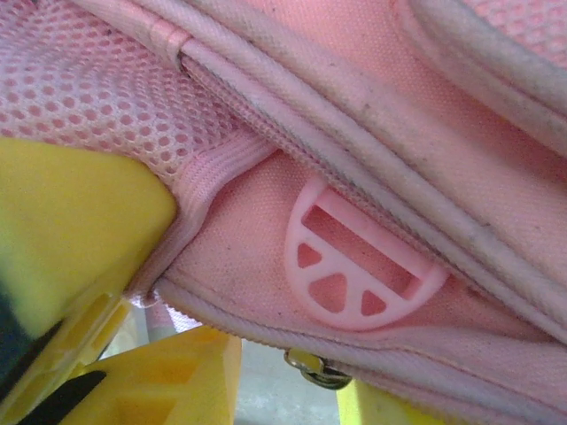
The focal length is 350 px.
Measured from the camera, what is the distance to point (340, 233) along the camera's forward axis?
70 millimetres

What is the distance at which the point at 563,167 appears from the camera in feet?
0.205

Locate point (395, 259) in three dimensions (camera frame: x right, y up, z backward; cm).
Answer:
(2.2, -0.9, -6.7)

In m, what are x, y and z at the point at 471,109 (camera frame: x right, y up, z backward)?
(0.036, 0.019, -0.065)

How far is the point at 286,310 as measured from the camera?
0.226 ft

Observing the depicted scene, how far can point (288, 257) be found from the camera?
69 mm

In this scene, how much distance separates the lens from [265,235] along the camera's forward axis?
0.236 ft

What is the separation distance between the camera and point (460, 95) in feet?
0.212

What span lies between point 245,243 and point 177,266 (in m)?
0.015

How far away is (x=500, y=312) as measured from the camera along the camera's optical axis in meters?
0.064

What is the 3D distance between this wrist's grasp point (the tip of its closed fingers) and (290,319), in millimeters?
29

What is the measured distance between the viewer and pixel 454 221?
0.061 meters

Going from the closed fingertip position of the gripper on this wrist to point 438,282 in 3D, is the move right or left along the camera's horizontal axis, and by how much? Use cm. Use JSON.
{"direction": "right", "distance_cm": 2.8}

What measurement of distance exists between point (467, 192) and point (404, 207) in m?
0.011

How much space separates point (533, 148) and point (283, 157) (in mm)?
47

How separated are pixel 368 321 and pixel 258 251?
0.025m

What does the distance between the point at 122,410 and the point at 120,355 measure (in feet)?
0.043

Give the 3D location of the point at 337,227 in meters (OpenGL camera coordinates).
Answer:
(0.011, -0.003, -0.070)

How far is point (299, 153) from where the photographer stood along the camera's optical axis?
0.222 ft

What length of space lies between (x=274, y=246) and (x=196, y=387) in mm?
29

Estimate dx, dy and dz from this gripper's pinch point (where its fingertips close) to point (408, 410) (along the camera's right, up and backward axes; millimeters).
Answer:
(20, 0, 35)
